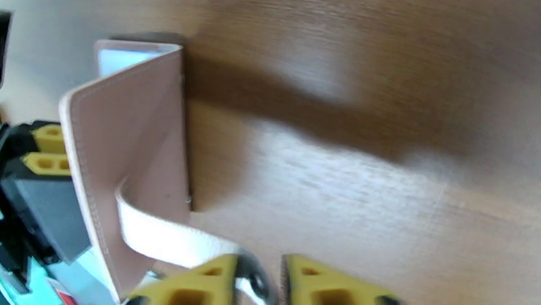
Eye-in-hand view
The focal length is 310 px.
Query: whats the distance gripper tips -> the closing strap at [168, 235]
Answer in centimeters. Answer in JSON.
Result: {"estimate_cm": 3.7}
